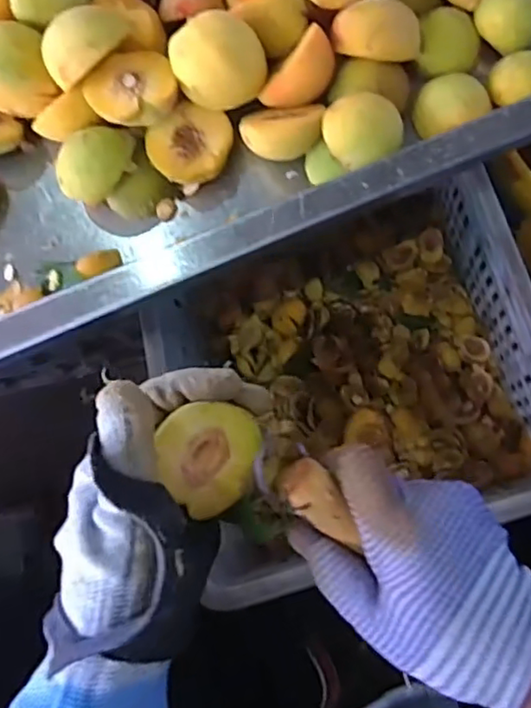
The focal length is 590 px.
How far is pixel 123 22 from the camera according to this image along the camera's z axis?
423 mm

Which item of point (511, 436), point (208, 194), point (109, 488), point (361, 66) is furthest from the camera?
point (511, 436)

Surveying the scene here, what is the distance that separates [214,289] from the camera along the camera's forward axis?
2.347ft

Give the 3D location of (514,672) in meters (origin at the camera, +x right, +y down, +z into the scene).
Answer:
(0.113, 0.139, 0.278)

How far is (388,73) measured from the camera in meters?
0.413

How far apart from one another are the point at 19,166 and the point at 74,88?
0.378 feet

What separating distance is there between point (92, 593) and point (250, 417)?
10.0 centimetres

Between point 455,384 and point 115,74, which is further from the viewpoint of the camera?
point 455,384

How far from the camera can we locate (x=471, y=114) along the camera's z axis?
1.313 ft

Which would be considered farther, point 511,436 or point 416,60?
point 511,436

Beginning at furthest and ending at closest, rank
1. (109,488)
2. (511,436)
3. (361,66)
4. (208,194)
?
(511,436) > (208,194) > (361,66) > (109,488)

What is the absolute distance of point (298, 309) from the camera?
72.3 cm

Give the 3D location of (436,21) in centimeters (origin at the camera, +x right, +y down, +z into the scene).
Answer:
(13.2, -26.0, 41.3)

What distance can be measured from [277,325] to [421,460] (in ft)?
0.742

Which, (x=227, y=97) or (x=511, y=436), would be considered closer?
(x=227, y=97)

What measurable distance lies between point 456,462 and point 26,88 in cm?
52.2

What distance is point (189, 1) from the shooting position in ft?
1.468

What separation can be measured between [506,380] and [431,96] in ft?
1.171

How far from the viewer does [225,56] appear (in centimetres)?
39.7

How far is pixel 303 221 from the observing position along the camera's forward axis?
1.257 feet

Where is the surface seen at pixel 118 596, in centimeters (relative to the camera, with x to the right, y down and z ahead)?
(-5.8, 9.8, 28.7)

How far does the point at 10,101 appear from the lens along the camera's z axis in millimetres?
459

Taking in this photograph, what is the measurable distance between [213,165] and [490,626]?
0.340 meters
